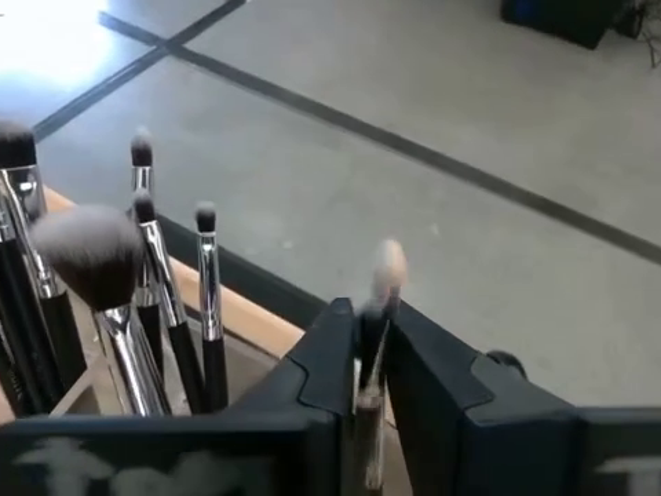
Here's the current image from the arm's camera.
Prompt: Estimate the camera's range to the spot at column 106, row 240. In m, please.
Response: 0.11 m

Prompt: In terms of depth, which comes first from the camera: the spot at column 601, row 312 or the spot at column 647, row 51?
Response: the spot at column 601, row 312

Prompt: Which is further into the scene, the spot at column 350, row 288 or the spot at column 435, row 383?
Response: the spot at column 350, row 288

